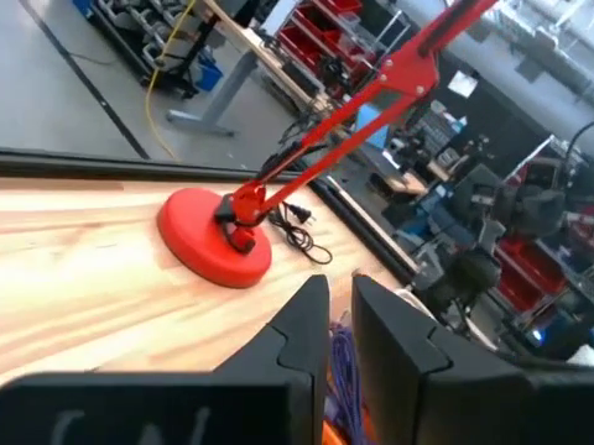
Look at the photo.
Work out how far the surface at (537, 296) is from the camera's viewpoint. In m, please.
3.97 m

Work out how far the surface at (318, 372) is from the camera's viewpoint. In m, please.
0.07 m

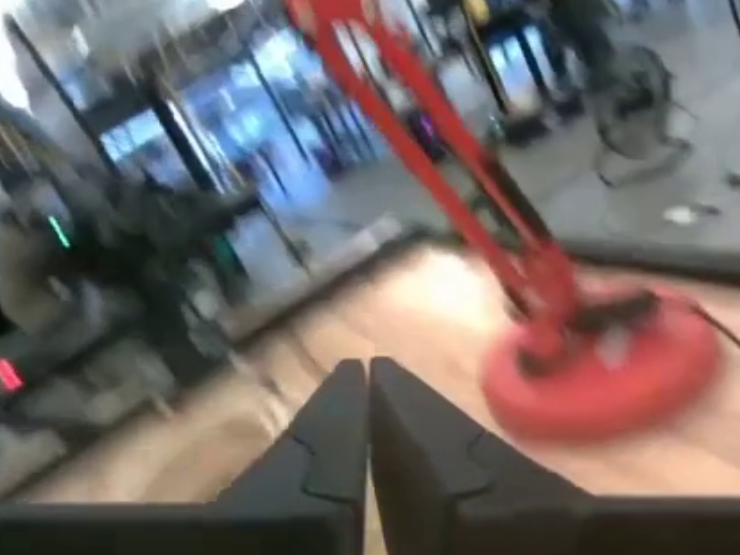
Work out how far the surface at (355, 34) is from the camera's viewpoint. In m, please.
0.31 m

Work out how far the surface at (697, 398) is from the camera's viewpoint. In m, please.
0.34 m

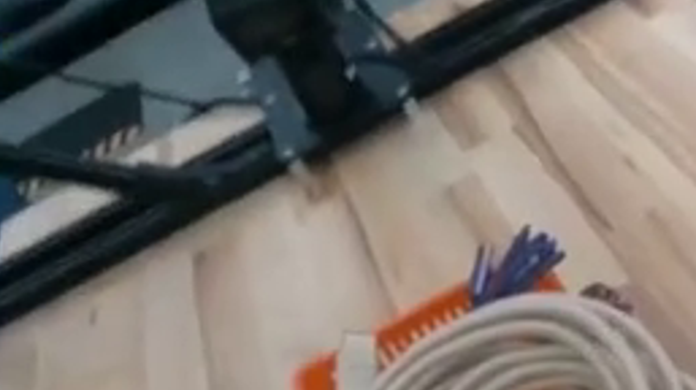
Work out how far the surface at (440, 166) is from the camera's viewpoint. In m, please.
0.68 m

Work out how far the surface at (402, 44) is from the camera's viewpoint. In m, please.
0.82 m

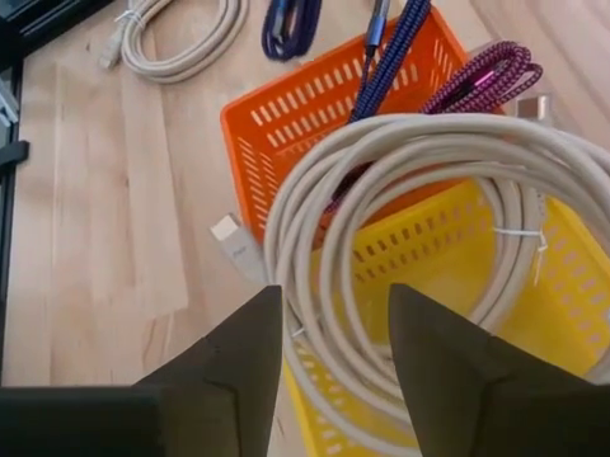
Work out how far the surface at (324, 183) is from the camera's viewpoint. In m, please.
0.18 m

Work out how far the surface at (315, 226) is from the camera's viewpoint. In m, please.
0.19 m

